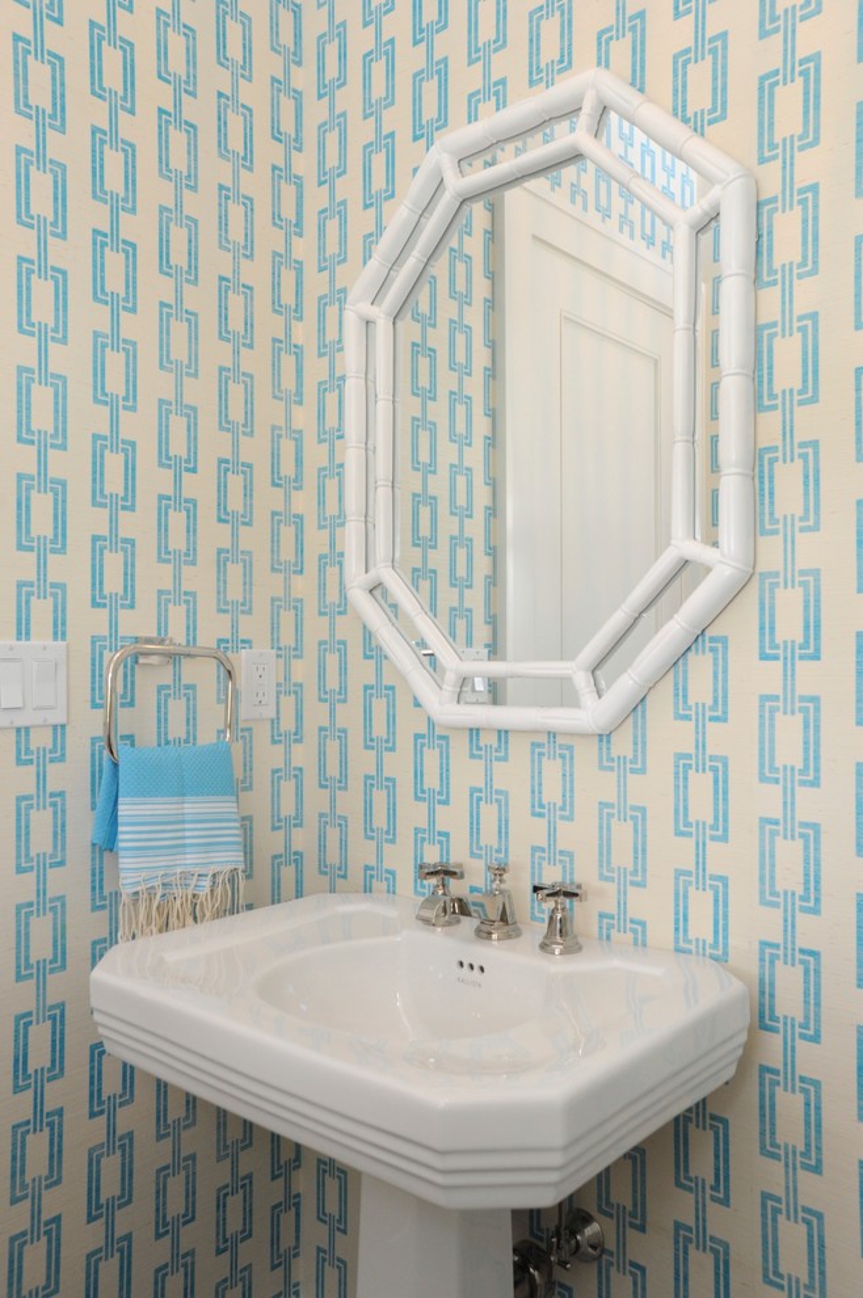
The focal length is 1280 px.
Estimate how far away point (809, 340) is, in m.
1.55
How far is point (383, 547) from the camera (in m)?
1.96
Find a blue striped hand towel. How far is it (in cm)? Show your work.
Position in the image: (172, 835)
Edge pixels: (167, 746), (177, 927)
Span in pixels = sqrt((177 - 167)^2 + (927 - 746)^2) = 181 px
Actual span ≈ 26.1 cm
Depth = focal length * actual span / span in pixels = 1280 * 26.1 / 181 = 184.6 cm
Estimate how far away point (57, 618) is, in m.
1.78
